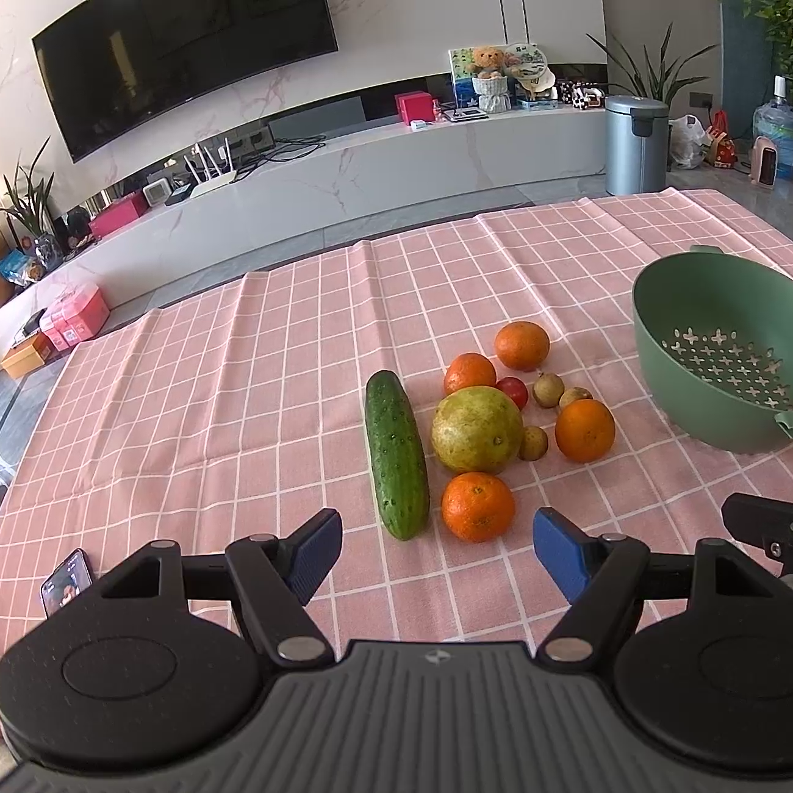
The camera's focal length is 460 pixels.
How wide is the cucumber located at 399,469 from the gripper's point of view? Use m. 0.037 m, roughly.
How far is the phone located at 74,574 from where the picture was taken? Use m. Depth: 0.291 m.
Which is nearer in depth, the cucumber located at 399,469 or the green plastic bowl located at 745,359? The cucumber is nearer the lens.
